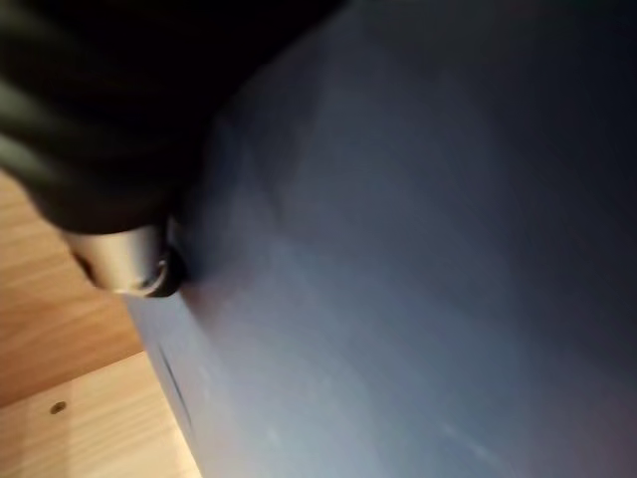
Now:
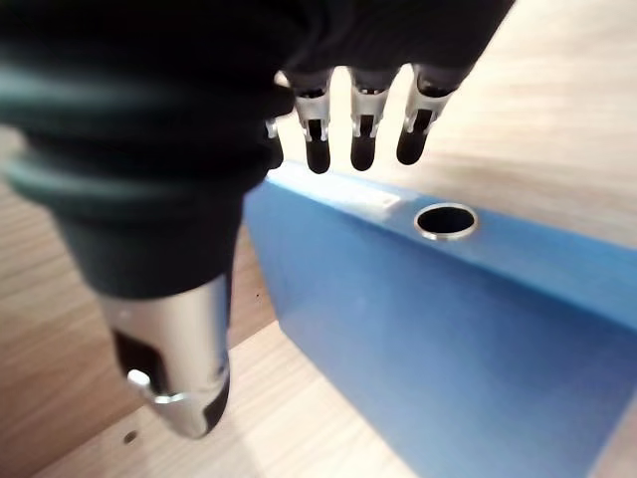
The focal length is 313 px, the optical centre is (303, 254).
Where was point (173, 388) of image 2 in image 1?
moved
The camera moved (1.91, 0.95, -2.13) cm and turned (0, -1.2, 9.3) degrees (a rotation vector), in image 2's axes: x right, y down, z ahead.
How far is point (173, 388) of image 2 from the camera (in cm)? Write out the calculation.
Match in image 1: it moved, so can't triangulate
Estimated depth ~ 7.7 cm
